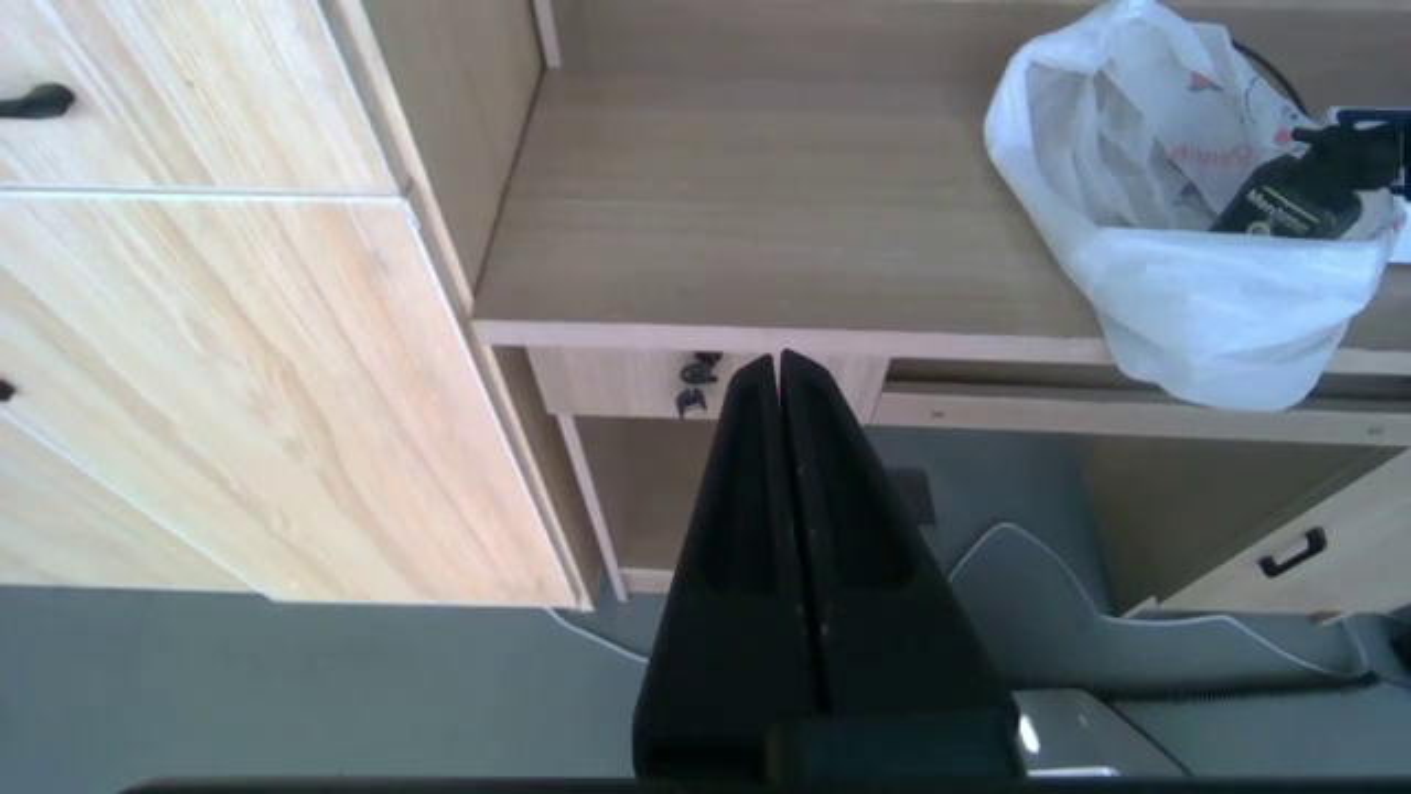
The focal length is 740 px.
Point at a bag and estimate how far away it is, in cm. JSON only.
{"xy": [1138, 120], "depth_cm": 61.1}
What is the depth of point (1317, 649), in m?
1.060
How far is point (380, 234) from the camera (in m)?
0.454
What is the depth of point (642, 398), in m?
0.597
